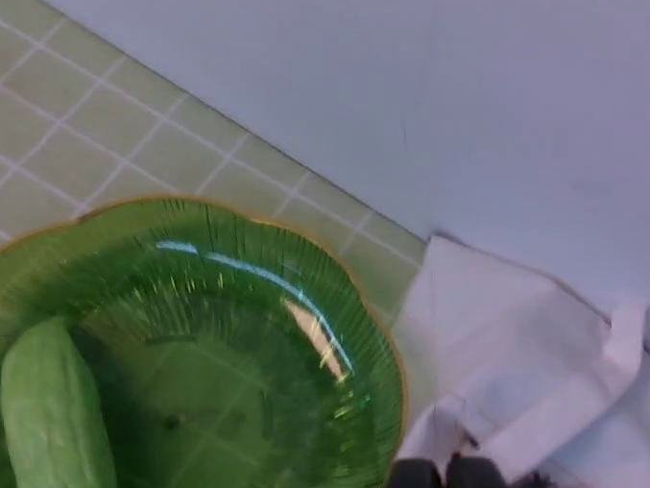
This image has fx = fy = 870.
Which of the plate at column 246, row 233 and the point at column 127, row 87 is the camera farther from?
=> the point at column 127, row 87
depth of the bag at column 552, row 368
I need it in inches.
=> 17.3 inches
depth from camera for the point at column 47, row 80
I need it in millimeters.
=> 602 millimeters
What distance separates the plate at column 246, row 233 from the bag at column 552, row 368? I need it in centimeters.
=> 19.1 centimeters
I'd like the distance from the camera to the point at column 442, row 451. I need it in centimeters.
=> 41.2 centimeters
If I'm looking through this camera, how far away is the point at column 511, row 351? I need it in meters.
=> 0.443 meters
